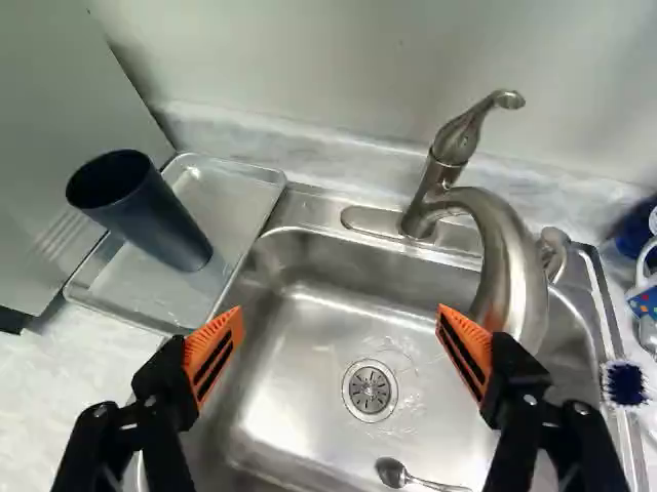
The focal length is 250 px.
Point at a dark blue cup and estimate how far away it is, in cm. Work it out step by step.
Position in the image: (145, 213)
Endpoints: (126, 240), (165, 181)
Apparent size = √((165 - 126)² + (240 - 181)²) = 71 px
Physical size ≈ 8.2 cm
Distance from the camera = focal length × physical size / apparent size = 250 × 8.2 / 71 = 28.9 cm
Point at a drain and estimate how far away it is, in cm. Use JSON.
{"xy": [370, 391], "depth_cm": 49.8}
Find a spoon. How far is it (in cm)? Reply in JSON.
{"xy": [395, 474], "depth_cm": 42.7}
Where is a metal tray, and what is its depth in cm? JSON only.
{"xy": [234, 195], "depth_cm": 46.3}
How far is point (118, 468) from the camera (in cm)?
9.7
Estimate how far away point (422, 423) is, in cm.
46.8
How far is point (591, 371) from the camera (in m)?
0.329
